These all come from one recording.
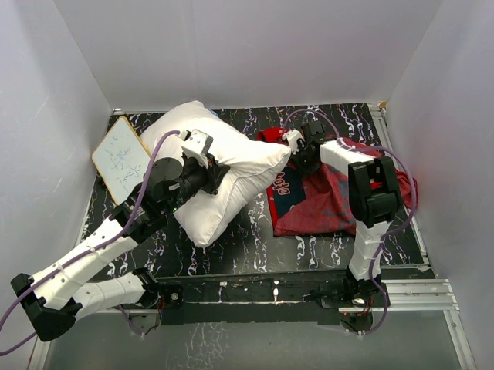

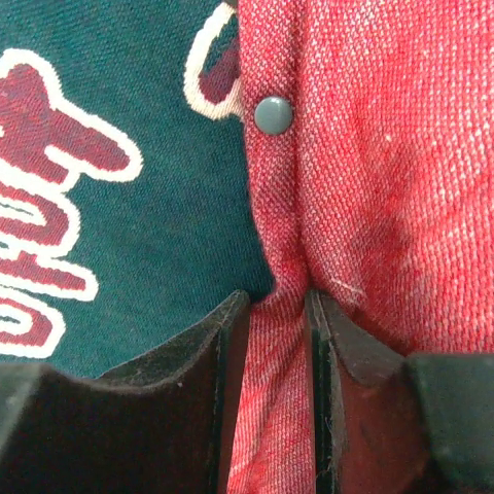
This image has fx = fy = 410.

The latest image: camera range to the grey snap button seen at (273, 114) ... 11.8 cm
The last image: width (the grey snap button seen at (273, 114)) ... 1.1 cm
